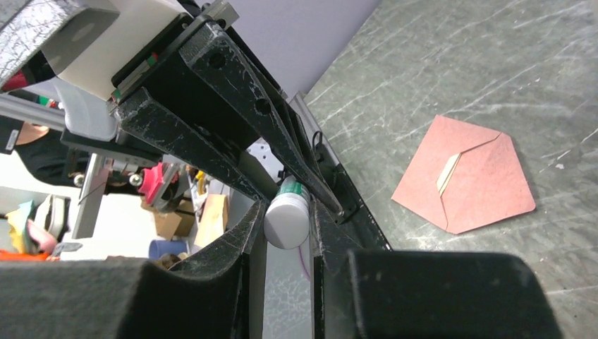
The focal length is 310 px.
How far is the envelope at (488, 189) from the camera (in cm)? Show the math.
Actual size ≈ 18.5 cm
Edges: (417, 150), (528, 211)
Size in pixels = √((528 − 417)² + (211 − 150)²) = 127 px
Depth = focal length × actual size ÷ size in pixels = 310 × 18.5 ÷ 127 = 45.2 cm
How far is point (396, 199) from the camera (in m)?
0.535
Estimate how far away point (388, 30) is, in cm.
65.5
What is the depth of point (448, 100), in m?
0.515
